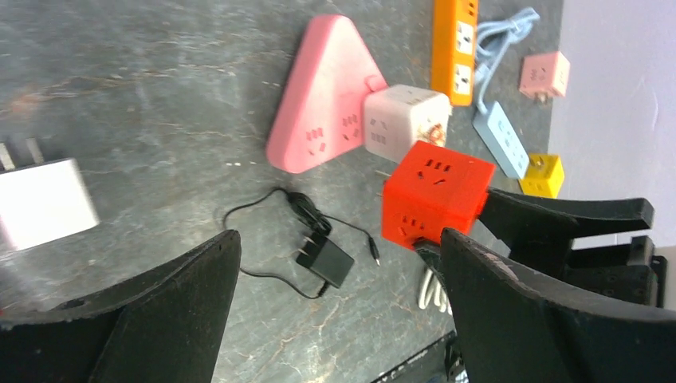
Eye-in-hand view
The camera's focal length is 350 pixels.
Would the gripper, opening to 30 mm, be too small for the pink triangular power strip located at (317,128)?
Yes
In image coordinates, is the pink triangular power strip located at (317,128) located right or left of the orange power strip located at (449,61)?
left
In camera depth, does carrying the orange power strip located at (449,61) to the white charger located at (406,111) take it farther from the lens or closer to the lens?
closer
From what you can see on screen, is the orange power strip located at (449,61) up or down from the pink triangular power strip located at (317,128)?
up
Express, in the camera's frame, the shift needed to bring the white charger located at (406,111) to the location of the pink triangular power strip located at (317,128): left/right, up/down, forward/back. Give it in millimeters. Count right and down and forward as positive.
(-74, 12, 11)
